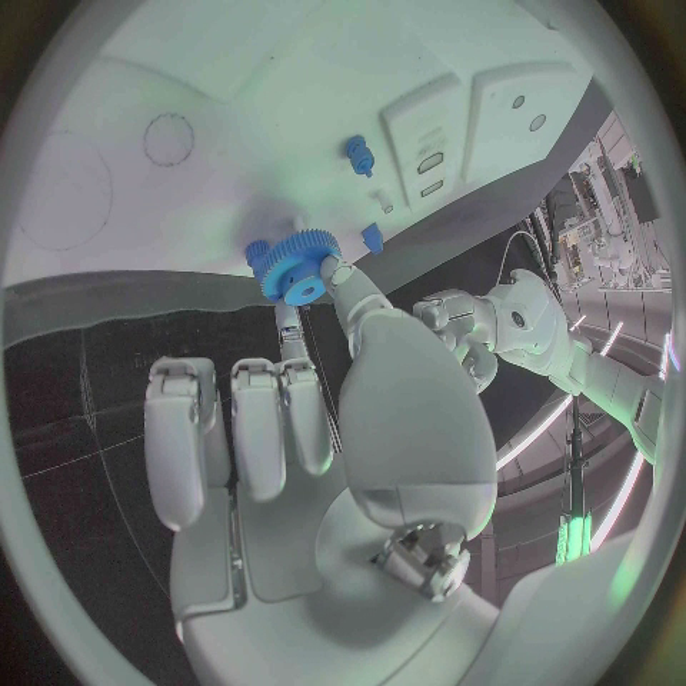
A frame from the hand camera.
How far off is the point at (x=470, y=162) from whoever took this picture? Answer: 0.122 metres
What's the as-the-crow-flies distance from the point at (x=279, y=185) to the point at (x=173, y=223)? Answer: 0.070 metres
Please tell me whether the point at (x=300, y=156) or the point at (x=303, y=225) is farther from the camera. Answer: the point at (x=303, y=225)
